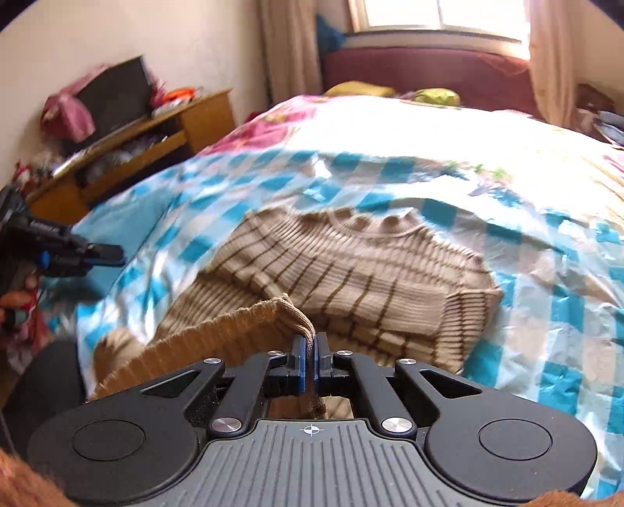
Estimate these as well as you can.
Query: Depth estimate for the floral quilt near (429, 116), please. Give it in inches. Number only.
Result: 34.0
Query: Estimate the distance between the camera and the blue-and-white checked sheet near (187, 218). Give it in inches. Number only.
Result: 21.4
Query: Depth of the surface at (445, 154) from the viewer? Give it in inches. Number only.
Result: 21.4
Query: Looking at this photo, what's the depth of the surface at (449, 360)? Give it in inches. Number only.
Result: 9.5
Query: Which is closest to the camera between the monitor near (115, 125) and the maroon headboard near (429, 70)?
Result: monitor
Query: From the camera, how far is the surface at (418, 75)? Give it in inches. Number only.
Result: 64.7
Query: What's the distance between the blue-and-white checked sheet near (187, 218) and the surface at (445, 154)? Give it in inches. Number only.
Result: 22.0
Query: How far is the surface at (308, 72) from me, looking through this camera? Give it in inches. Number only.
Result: 78.9
